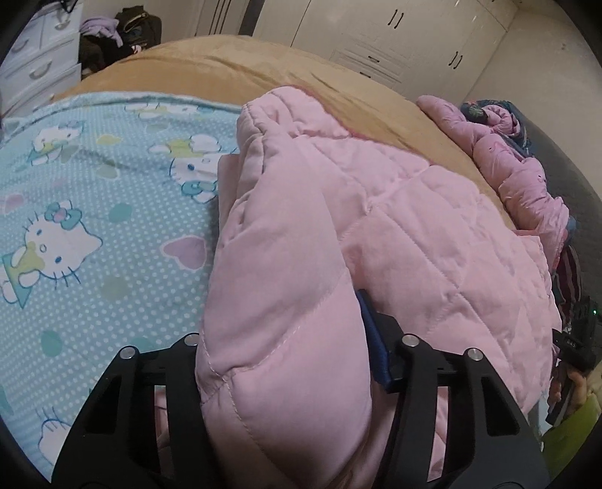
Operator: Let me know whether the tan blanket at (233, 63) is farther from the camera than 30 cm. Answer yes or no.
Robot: yes
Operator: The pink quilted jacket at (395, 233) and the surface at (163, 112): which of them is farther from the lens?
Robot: the surface at (163, 112)
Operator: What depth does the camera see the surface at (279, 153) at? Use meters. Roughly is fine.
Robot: 0.11 m
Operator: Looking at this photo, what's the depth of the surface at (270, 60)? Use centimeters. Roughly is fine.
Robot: 64 cm
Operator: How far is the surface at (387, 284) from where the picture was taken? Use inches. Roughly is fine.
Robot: 5 in
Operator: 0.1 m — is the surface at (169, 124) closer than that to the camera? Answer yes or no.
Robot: no
